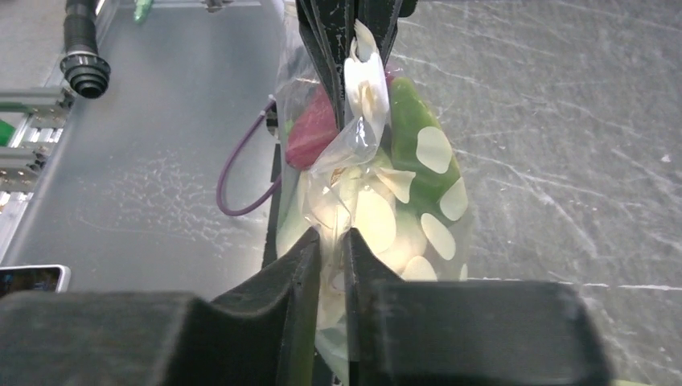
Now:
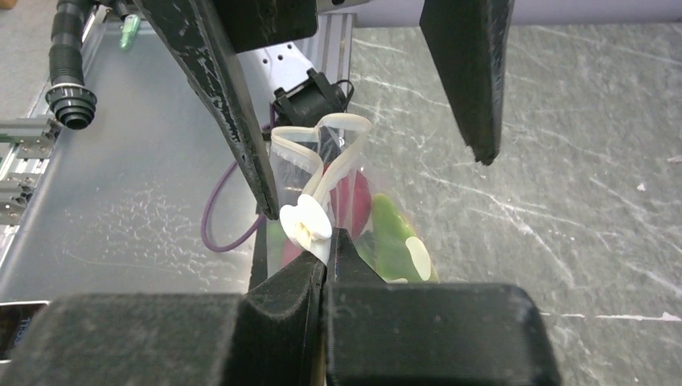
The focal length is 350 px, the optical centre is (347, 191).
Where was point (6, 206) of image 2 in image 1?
[20, 172]
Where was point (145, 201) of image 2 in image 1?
[158, 169]
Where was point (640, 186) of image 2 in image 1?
[664, 158]
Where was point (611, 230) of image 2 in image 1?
[635, 201]
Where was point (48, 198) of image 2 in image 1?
[62, 166]
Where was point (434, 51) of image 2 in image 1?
moved
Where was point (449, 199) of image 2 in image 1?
[468, 169]
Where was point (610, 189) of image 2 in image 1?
[633, 160]
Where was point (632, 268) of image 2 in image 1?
[657, 238]
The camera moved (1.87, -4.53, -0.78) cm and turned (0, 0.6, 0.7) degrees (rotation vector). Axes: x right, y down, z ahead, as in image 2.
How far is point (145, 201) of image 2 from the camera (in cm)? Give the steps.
Same point in image 1: (158, 169)
Lens distortion: small
With the camera's turn undone = (158, 169) rotated by (0, -0.6, -0.7) degrees = (153, 171)
Shift in y = 171 − 201 = -30 px
Pixels from centre = 171 − 191 = -20 px
Depth = (focal length × move down − pixels from centre × move ahead) / shift = (350 × (-4.53) − (-20) × (-0.78)) / (-30) = (-1585.5 − 15.6) / (-30) = -1601.1 / (-30) = 53.4 cm
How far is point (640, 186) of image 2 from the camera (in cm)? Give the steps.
Same point in image 1: (664, 158)
Lens distortion: small
With the camera's turn undone = (664, 158) rotated by (0, -0.6, -0.7) degrees = (657, 154)
Shift in y = 154 − 186 = -32 px
Pixels from centre = 154 − 191 = -37 px
Depth = (focal length × move down − pixels from centre × move ahead) / shift = (350 × (-4.53) − (-37) × (-0.78)) / (-32) = (-1585.5 − 28.86) / (-32) = -1614.36 / (-32) = 50.4 cm
